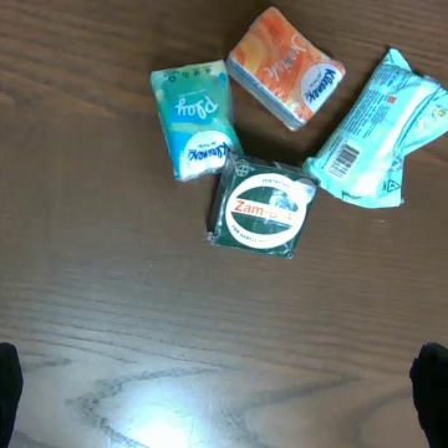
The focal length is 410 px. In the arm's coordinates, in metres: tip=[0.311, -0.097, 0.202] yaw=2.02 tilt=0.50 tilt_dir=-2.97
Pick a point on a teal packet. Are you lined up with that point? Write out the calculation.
Teal packet: pixel (406, 111)
Spot straight below the gripper: (170, 274)
Error right in the picture ≈ 0.165 m
Error up in the picture ≈ 0.121 m
Picture right, in the arm's axes = (cos(yaw), sin(yaw)) = (cos(2.02), sin(2.02)) = (-0.434, 0.901)
Picture up, in the arm's axes = (-sin(yaw), cos(yaw)) = (-0.901, -0.434)
Move = error right · picture right + error up · picture up = 0.165 · (-0.434, 0.901) + 0.121 · (-0.901, -0.434) = (-0.181, 0.096) m
New position = tip + move = (0.311, -0.097) + (-0.181, 0.096) = (0.130, -0.001) m
Length of the move = √((-0.181)² + 0.096²) = 0.205 m
Lined up (within 0.02 m)? 0.205 ≥ 0.02, so no
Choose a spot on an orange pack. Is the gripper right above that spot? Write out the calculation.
Orange pack: pixel (290, 75)
Spot straight below the gripper: (170, 274)
Error right in the picture ≈ 0.080 m
Error up in the picture ≈ 0.143 m
Picture right, in the arm's axes = (cos(yaw), sin(yaw)) = (cos(2.02), sin(2.02)) = (-0.434, 0.901)
Picture up, in the arm's axes = (-sin(yaw), cos(yaw)) = (-0.901, -0.434)
Move = error right · picture right + error up · picture up = 0.080 · (-0.434, 0.901) + 0.143 · (-0.901, -0.434) = (-0.164, 0.010) m
New position = tip + move = (0.311, -0.097) + (-0.164, 0.010) = (0.147, -0.087) m
Length of the move = √((-0.164)² + 0.010²) = 0.164 m
Lined up (within 0.02 m)? 0.164 ≥ 0.02, so no
